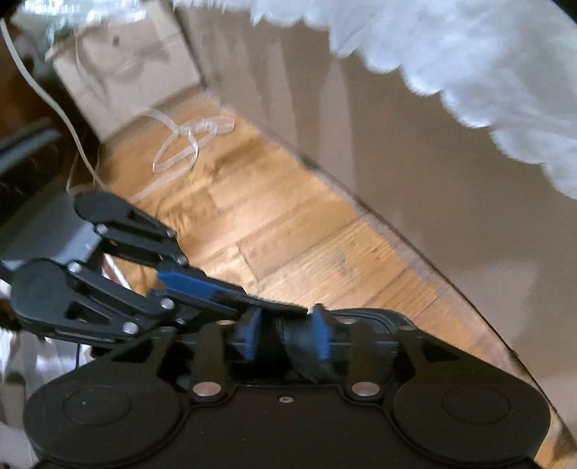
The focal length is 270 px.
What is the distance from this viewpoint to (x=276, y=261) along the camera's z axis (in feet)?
1.06

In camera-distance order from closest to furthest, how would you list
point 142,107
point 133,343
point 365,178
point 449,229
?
point 133,343 → point 449,229 → point 365,178 → point 142,107

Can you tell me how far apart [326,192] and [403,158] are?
0.500 feet

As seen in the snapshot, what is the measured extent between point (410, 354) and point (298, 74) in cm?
32.6

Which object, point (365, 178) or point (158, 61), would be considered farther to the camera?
point (158, 61)

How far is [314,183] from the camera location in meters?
0.38

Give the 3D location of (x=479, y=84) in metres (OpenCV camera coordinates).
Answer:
(0.102, -0.087, 0.093)

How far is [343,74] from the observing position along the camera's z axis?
219 mm

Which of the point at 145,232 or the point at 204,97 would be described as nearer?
the point at 145,232

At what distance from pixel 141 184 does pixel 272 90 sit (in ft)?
1.08

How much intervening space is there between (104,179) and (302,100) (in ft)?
1.81

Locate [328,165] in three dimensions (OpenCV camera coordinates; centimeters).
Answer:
(6.0, -11.8, 36.1)

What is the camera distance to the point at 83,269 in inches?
4.90

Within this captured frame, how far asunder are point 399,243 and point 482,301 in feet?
0.40

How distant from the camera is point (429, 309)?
0.25 metres

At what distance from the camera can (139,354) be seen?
0.238 feet

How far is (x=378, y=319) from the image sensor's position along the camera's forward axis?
18.4cm

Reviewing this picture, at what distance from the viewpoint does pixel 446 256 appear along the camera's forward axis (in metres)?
0.24

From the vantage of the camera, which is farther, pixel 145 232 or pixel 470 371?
pixel 145 232

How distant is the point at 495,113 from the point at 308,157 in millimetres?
319

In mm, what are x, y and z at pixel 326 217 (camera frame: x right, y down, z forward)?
(53, -42, 343)

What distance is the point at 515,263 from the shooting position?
0.16m

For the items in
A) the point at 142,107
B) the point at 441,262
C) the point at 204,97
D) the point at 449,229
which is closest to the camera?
the point at 449,229
